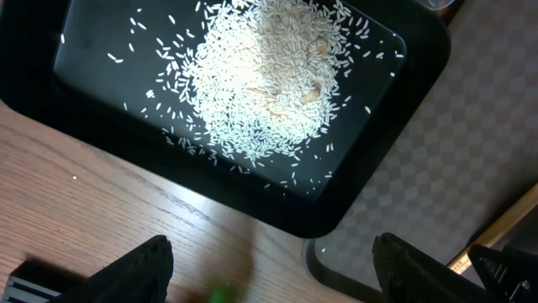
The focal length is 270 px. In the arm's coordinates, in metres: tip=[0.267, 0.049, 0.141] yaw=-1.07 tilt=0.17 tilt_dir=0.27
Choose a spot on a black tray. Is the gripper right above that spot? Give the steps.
Black tray: at (60, 100)
Spot straight below the gripper: (263, 141)
Gap right in the picture: about -0.166 m
Gap up in the picture: about 0.034 m
Picture right, in the arm's axes = (cos(yaw), sin(yaw)) = (cos(-1.07), sin(-1.07)) = (0.480, -0.877)
Picture up, in the arm's axes = (-sin(yaw), cos(yaw)) = (0.877, 0.480)
Move = gap right * picture right + gap up * picture up = -0.166 * (0.480, -0.877) + 0.034 * (0.877, 0.480) = (-0.050, 0.162) m
New position = tip + move = (0.267, 0.049) + (-0.050, 0.162) = (0.217, 0.211) m
Length of the move = sqrt((-0.050)^2 + 0.162^2) = 0.170 m
Lined up (within 0.02 m)? 0.170 >= 0.02, so no
